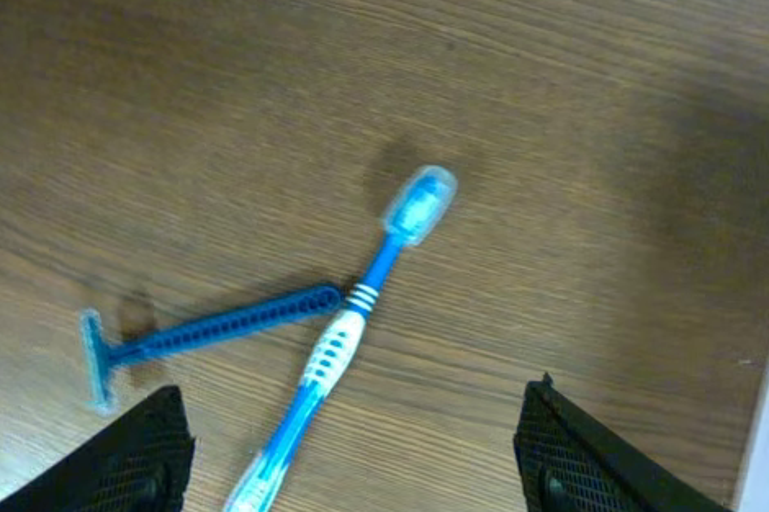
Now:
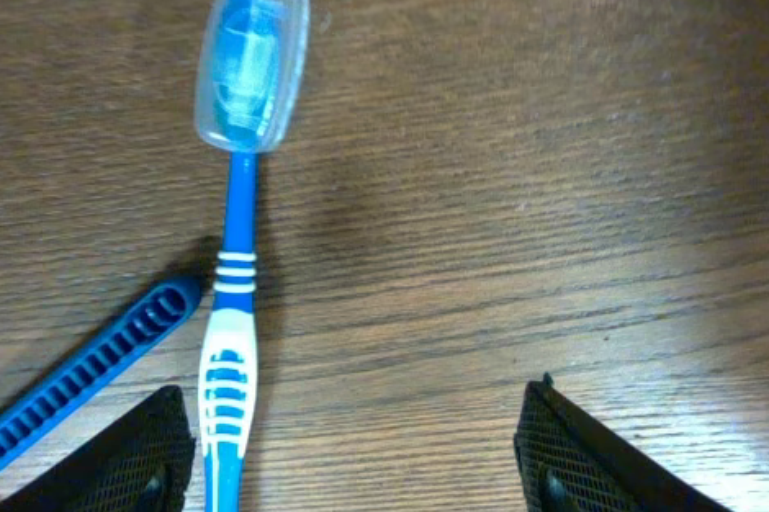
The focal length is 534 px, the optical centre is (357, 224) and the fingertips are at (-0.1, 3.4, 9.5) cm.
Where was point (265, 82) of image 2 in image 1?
[428, 217]
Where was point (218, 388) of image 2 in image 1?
[327, 349]
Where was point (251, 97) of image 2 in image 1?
[418, 220]
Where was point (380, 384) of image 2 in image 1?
[407, 392]
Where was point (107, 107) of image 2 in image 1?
[335, 194]
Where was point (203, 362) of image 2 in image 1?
[326, 333]
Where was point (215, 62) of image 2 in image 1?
[410, 199]
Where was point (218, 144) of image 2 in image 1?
[392, 233]
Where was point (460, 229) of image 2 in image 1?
[481, 325]
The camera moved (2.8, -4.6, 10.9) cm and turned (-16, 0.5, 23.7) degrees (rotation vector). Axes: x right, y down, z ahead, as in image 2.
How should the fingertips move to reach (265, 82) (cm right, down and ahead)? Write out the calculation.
In image 1: (428, 217)
Lens distortion: small
With the camera's turn undone = (428, 217) rotated by (16, -0.5, -23.7) degrees = (386, 39)
Disparity in x = 386 - 265 = 121 px
Pixels from centre = 386 - 357 = 29 px
Depth = (focal length * move right - pixels from centre * move ahead) / disparity = (534 * 2.8 - 29 * 10.9) / 121 = (1495.2 - 316.1) / 121 = 1179.1 / 121 = 9.7 cm
Right of the camera = (x - centre x) * depth / focal length = (265 - 357) * 9.7 / 534 = -1.7 cm
Down from the camera = (y - centre y) * depth / focal length = (82 - 224) * 9.7 / 534 = -2.6 cm
From the fingertips = (right, down, depth) - fingertips = (-1.7, -2.6, 9.7) - (-0.1, 3.4, 9.5) = (-1.6, -6.0, 0.2) cm
Between the fingers? no
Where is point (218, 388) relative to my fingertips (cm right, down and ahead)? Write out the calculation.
In image 1: (327, 349)
Lens distortion: small
With the camera's turn undone = (327, 349) rotated by (16, -0.5, -23.7) degrees = (345, 204)
Disparity in y = 204 - 388 = -184 px
Pixels from centre = 204 - 224 = -20 px
Depth = (focal length * move down - pixels from centre * move ahead) / disparity = (534 * (-4.6) - (-20) * 10.9) / (-184) = (-2456.4 - (-218)) / (-184) = -2238.4 / (-184) = 12.2 cm
Right of the camera = (x - centre x) * depth / focal length = (218 - 357) * 12.2 / 534 = -3.2 cm
Down from the camera = (y - centre y) * depth / focal length = (388 - 224) * 12.2 / 534 = 3.7 cm
From the fingertips = (right, down, depth) - fingertips = (-3.2, 3.7, 12.2) - (-0.1, 3.4, 9.5) = (-3.1, 0.3, 2.7) cm
Between the fingers? no
